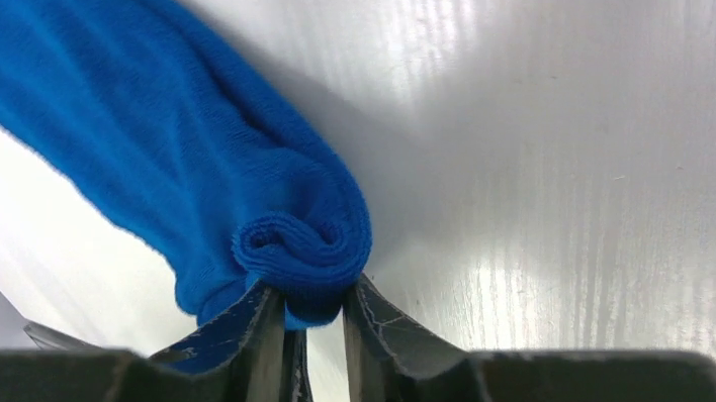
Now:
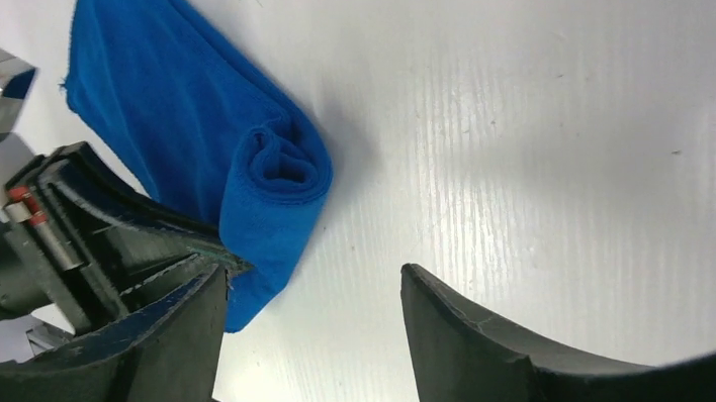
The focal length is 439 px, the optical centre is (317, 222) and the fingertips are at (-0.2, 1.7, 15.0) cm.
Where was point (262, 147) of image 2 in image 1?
[274, 239]
